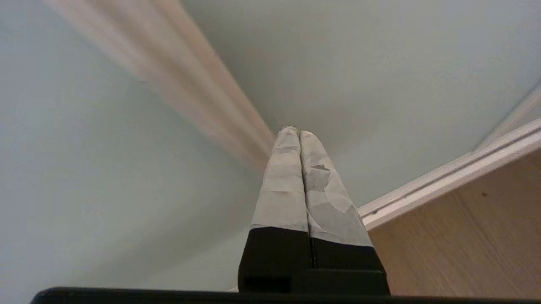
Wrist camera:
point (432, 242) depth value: 27 in
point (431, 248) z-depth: 27 in
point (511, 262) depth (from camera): 25 in
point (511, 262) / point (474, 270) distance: 3 in
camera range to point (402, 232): 29 in
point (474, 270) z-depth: 26 in
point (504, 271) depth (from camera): 25 in
